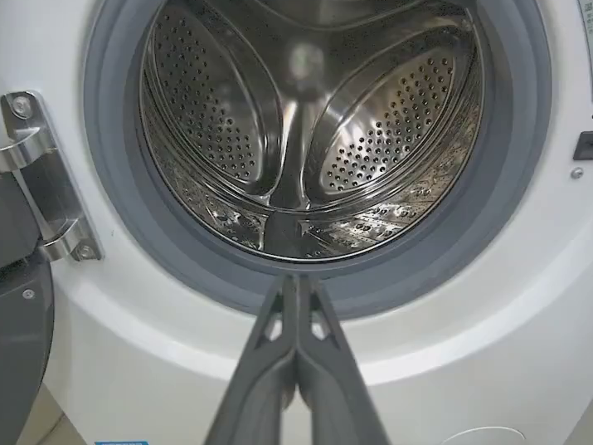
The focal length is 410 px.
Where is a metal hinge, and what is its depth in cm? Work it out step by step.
Location: (30, 158)
Edges: (3, 96), (66, 256)
Size in pixels = sqrt((66 - 3)**2 + (256 - 96)**2) = 172 px
Physical size ~ 12.2 cm
Distance from the camera = focal length * physical size / size in pixels = 410 * 12.2 / 172 = 29.1 cm
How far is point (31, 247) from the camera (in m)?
0.296
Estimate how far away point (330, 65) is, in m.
0.605
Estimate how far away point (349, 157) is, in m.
0.667
